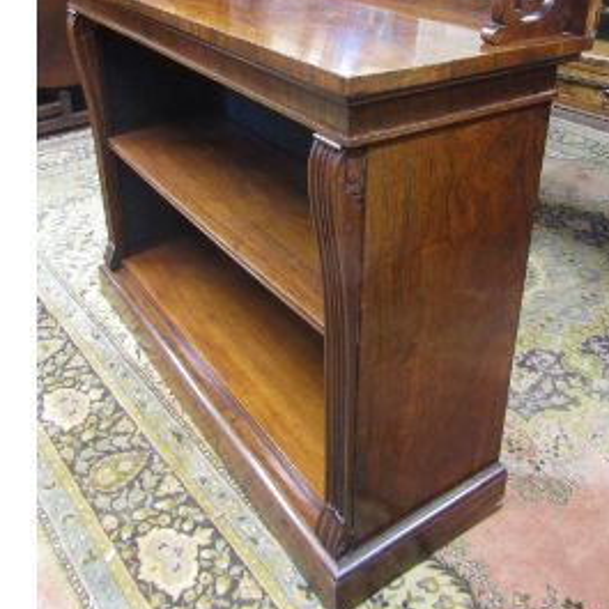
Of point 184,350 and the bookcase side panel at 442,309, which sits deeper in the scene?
point 184,350
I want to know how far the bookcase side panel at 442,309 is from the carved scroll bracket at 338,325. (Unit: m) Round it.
0.2
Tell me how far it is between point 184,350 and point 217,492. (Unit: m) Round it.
0.4
